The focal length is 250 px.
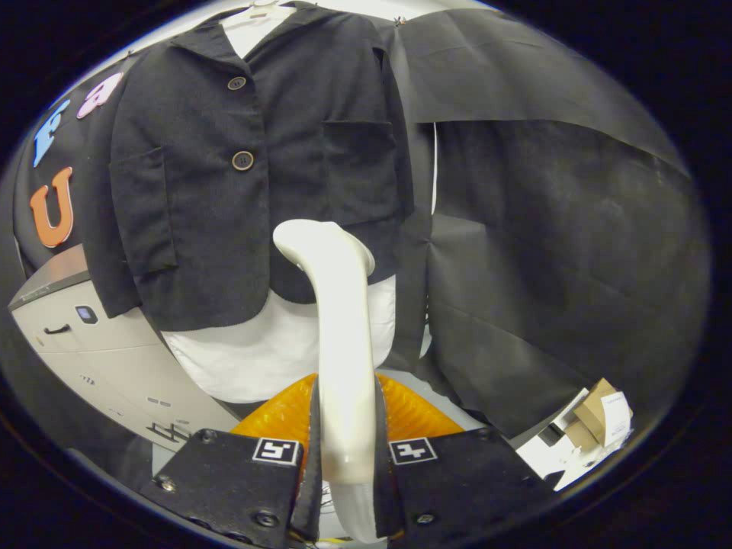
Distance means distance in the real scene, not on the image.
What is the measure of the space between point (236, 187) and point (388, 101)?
0.844 feet

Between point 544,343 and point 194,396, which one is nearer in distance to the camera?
point 194,396

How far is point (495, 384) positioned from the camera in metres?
0.775

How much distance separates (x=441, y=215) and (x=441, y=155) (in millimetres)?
264

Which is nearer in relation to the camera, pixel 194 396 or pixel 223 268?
pixel 223 268

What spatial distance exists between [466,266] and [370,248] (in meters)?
0.616

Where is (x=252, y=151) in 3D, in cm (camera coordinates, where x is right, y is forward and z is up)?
(-11.5, 20.5, 14.8)

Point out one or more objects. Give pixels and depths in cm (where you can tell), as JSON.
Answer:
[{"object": "white shirt", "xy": [253, 358], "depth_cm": 30.0}, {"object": "grey cabinet", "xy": [100, 343]}, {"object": "white garment steamer", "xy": [336, 321], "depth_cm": 12.9}, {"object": "black jacket", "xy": [253, 175], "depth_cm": 21.6}]

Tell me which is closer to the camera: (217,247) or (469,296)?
(217,247)

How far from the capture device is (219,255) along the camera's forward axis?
22.4 cm

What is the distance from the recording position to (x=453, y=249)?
86.5 cm

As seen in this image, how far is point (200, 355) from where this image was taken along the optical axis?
0.838 ft

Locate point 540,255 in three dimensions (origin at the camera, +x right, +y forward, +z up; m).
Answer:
(0.503, 0.572, 0.066)

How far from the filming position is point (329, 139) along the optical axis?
0.807 feet

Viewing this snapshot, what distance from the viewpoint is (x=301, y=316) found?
1.027 ft

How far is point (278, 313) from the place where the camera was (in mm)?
297

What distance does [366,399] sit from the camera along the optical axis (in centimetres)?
9.8

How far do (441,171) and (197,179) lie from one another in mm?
829
